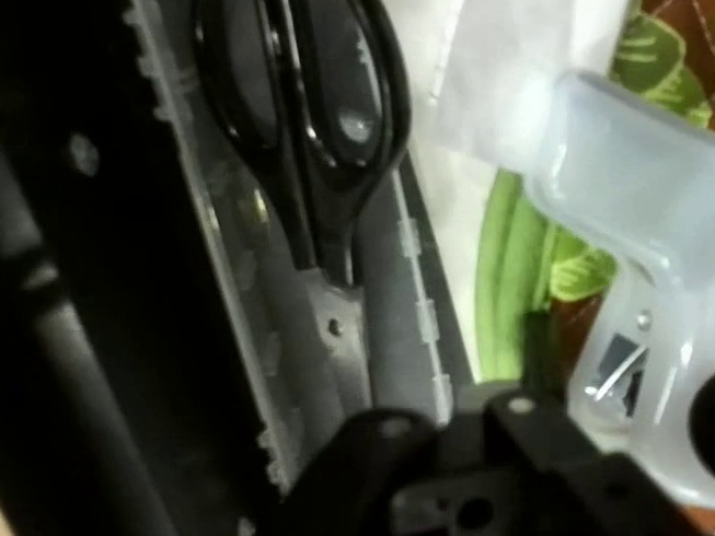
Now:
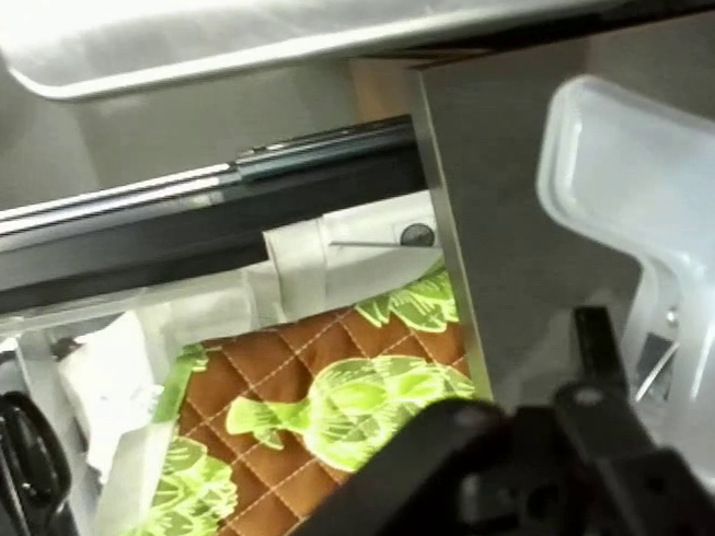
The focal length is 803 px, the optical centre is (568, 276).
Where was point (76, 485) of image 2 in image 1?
[412, 143]
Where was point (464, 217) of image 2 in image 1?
out of view
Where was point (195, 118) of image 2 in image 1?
out of view
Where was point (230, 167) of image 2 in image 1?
out of view
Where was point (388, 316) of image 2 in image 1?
out of view
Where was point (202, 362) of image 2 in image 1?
out of view
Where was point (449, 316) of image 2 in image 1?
out of view
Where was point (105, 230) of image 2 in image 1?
out of view
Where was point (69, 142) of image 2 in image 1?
out of view
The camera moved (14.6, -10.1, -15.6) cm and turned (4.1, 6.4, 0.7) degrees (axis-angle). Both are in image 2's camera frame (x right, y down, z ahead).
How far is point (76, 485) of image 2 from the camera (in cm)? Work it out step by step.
In image 1: (412, 143)
Lens distortion: small
Corrected for the turn = (412, 143) rotated by (-4.1, -6.4, -0.7) degrees = (317, 201)
Shift in y = 201 − 485 = -284 px
Pixels from centre = 201 − 276 = -75 px
Depth = (focal length × move down − pixels from centre × move ahead) / shift = (803 × (-10.1) − (-75) × (-15.6)) / (-284) = (-8110.3 − 1170) / (-284) = -9280.3 / (-284) = 32.7 cm
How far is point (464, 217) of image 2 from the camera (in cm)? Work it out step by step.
In image 1: out of view, so can't triangulate
Depth ≈ 25.3 cm
